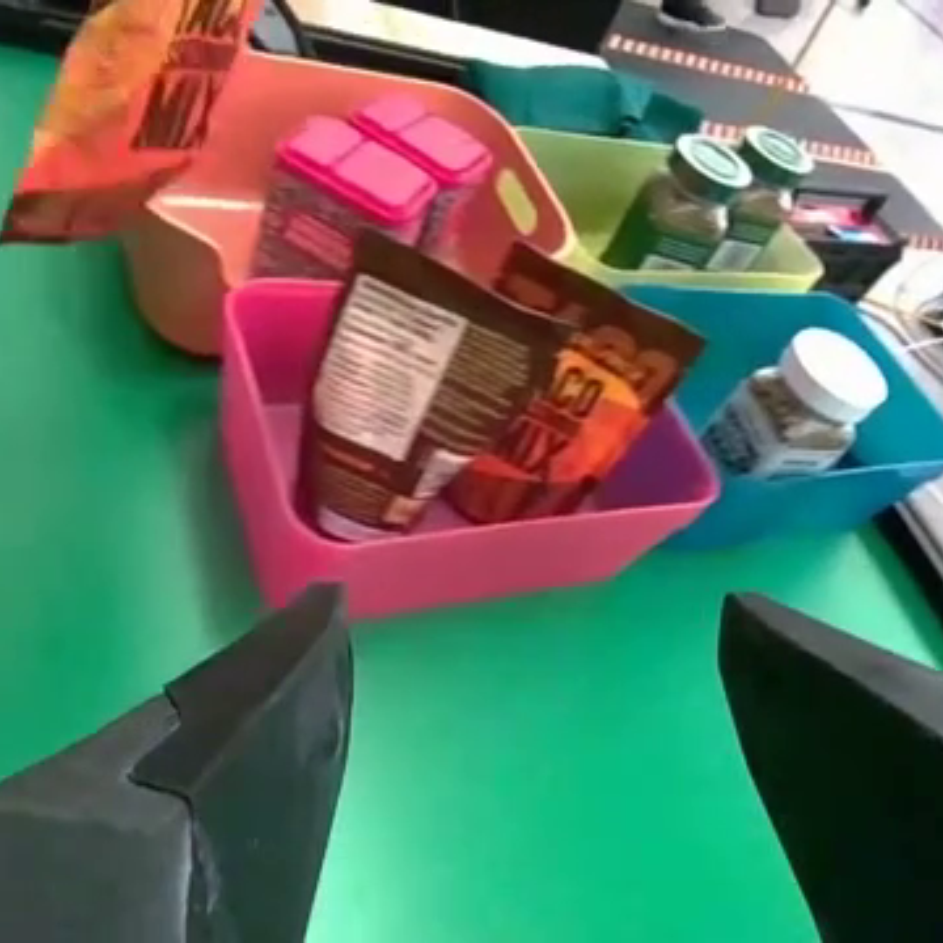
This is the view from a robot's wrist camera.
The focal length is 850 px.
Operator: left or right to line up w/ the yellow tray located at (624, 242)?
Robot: right
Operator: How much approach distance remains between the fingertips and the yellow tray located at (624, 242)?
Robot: 16.2 in
